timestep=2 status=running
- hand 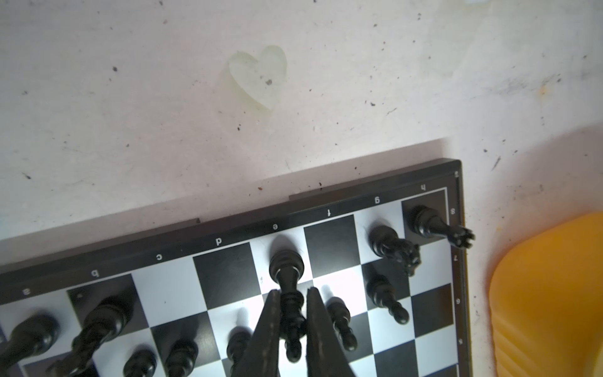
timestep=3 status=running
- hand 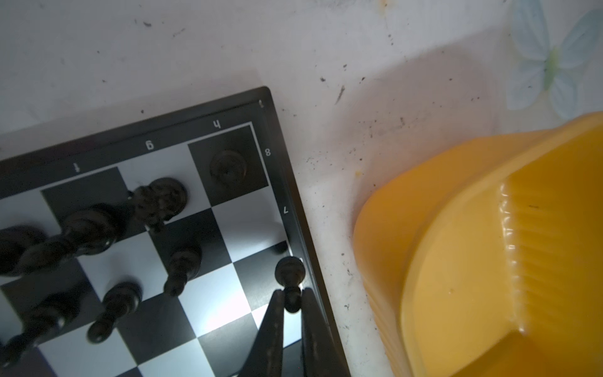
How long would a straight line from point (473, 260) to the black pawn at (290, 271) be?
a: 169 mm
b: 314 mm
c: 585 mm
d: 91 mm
a
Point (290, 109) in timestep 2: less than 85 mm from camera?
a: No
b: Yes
a
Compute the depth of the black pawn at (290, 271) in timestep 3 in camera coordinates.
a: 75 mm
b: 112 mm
b
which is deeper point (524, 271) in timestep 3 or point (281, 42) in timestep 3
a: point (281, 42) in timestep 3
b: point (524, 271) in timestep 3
b
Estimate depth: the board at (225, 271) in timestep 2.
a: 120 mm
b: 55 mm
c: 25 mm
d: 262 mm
a
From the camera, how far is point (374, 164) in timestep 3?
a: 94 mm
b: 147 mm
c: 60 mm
b
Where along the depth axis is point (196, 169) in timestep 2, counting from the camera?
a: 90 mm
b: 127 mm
b
